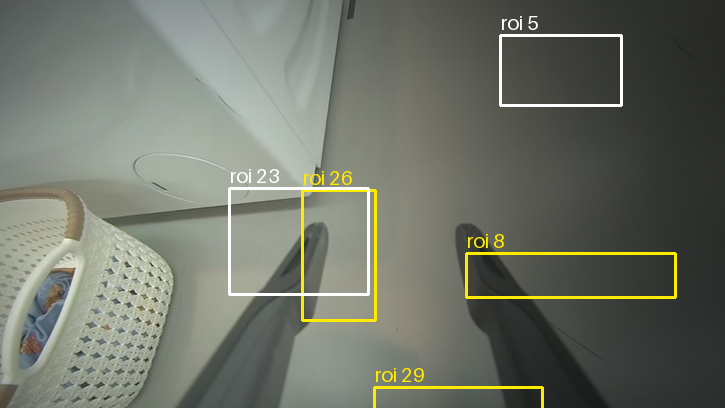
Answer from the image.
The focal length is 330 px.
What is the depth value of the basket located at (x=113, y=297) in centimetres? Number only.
31.5
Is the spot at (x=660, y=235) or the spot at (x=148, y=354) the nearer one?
spot at (x=660, y=235)
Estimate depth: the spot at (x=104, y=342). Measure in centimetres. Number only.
30.0
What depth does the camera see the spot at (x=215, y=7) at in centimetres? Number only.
25.6
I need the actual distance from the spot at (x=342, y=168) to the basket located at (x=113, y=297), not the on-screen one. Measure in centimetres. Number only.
28.5
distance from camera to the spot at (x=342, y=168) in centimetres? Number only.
44.4
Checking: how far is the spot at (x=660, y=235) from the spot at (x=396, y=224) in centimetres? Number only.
25.8
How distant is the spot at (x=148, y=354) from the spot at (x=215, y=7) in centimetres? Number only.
35.1
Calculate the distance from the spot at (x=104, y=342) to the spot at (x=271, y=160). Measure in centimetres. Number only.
23.2
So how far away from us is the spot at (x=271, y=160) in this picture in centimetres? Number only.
32.8
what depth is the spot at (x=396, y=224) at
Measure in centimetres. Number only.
37.6
